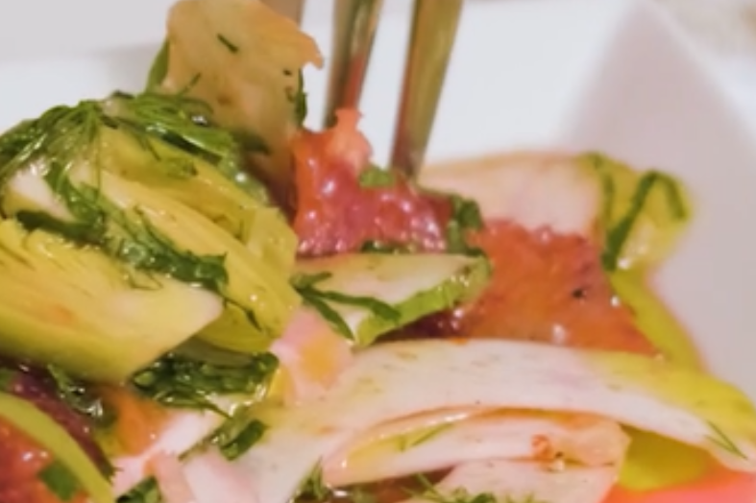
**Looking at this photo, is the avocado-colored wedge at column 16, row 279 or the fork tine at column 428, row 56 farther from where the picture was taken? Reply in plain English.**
The fork tine is the more distant one.

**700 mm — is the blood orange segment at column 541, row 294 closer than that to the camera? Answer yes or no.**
yes

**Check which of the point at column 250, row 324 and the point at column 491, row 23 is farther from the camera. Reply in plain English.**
The point at column 491, row 23.

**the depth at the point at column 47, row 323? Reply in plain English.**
260 mm, roughly.

